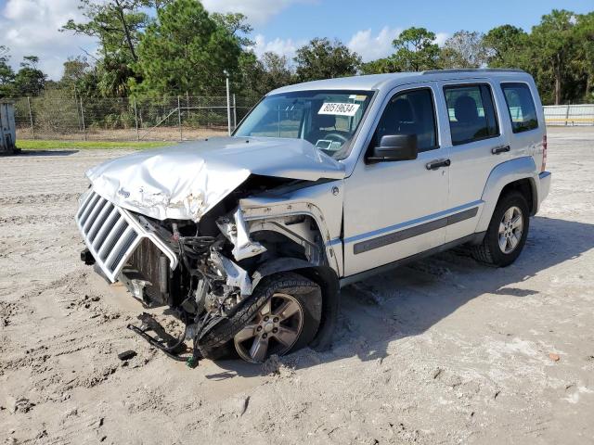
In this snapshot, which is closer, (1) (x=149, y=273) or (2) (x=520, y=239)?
(1) (x=149, y=273)

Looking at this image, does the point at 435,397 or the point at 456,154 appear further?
the point at 456,154

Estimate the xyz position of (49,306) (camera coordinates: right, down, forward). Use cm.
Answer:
(-227, 77, 475)

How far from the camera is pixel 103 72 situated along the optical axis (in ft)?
121

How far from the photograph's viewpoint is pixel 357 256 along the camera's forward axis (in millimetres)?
4113

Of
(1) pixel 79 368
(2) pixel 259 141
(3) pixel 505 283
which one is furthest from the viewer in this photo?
(3) pixel 505 283

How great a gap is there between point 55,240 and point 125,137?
2011cm

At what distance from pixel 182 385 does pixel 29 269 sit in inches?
124

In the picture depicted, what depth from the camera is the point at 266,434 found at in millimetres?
2992

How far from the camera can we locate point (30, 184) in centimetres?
1122

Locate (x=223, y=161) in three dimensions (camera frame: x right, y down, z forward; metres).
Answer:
(-0.50, -0.41, 3.52)

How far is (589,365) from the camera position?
12.1 ft

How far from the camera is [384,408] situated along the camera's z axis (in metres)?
3.21

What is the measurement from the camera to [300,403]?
10.7 feet

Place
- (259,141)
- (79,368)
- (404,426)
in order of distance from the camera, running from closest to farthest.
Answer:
1. (404,426)
2. (79,368)
3. (259,141)

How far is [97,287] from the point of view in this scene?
5184mm

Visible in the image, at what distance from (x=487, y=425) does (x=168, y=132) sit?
25.3 meters

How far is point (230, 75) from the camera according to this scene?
32.3 m

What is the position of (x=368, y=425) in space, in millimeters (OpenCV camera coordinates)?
(424, 1194, 3049)

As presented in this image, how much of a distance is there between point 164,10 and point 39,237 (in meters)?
28.1

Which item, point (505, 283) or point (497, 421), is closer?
point (497, 421)

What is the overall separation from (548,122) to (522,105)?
36932mm

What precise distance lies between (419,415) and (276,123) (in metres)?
2.95
